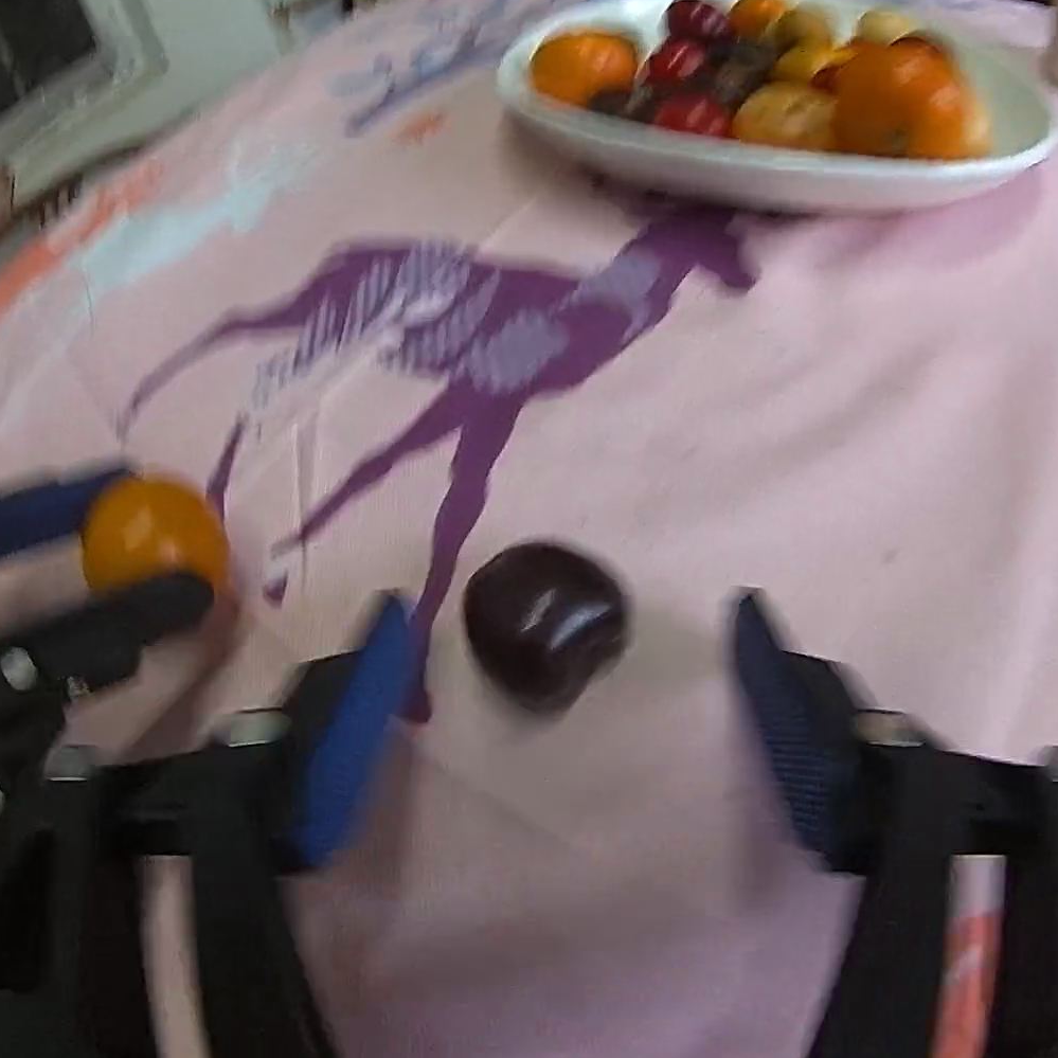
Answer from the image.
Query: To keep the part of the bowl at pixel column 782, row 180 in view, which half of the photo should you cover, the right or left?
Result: Left.
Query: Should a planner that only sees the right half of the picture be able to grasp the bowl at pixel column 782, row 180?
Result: Yes.
